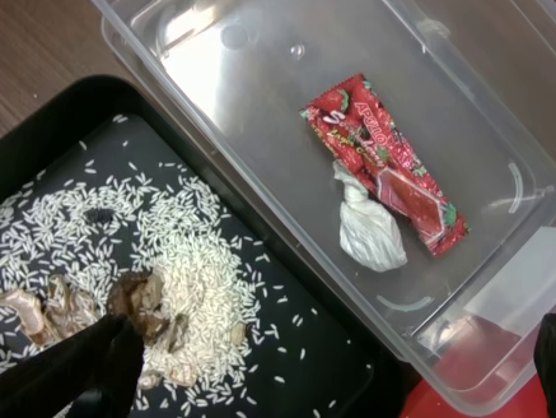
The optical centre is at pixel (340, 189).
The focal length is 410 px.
how far is the red wrapper from the camera along each axis (x right, y down, z forward)? give three numbers in mm. -> (5, -48, 279)
